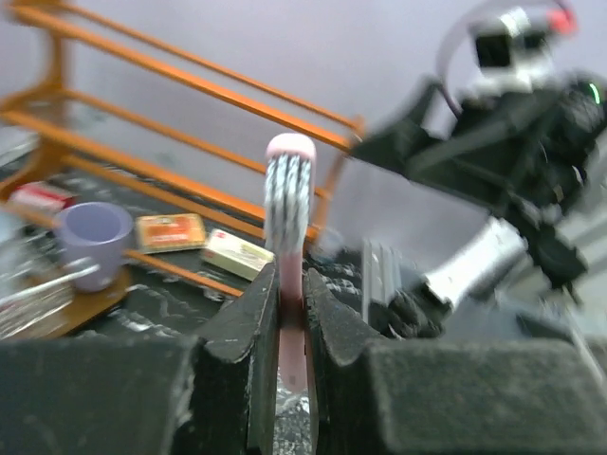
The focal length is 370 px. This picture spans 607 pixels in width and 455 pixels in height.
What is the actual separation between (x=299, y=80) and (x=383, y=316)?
47.1 centimetres

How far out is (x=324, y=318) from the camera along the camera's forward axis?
0.303 feet

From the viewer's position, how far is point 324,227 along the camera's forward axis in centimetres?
76.8

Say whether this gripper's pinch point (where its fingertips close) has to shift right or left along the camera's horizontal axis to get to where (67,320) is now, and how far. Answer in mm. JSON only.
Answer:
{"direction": "left", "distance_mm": 285}

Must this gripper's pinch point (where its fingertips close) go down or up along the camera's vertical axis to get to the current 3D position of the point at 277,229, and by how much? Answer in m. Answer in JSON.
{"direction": "up", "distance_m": 0.019}

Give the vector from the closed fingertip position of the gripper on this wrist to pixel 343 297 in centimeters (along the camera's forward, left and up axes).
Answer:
(55.8, -9.1, -10.9)

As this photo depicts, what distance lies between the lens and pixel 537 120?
0.27 metres

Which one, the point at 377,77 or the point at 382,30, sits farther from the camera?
the point at 377,77

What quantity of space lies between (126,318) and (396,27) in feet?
2.06

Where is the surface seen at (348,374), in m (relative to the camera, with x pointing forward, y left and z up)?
(0.045, -0.006, -0.018)

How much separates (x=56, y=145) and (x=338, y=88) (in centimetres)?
51.8

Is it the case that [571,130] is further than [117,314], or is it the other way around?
[117,314]

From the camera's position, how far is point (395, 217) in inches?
32.95

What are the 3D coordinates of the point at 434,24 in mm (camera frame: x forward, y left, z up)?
(611, -230, 342)

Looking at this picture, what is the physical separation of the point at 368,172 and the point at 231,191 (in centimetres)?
29.1

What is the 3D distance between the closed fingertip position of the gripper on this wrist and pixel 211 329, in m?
0.07

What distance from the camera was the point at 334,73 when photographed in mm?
680

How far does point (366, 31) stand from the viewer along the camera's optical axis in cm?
63.2

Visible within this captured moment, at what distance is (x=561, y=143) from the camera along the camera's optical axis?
1.102 feet

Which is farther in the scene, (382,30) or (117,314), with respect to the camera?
(382,30)

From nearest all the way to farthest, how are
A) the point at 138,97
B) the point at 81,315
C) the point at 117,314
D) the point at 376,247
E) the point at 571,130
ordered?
the point at 571,130, the point at 81,315, the point at 117,314, the point at 138,97, the point at 376,247

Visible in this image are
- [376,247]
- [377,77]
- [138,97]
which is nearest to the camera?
[377,77]

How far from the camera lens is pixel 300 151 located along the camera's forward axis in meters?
0.10

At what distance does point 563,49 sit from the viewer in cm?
60.8

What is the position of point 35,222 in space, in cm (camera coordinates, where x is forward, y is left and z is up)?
(56.8, 40.3, 1.2)

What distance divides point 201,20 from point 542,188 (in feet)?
2.00

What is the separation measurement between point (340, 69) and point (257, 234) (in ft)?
1.12
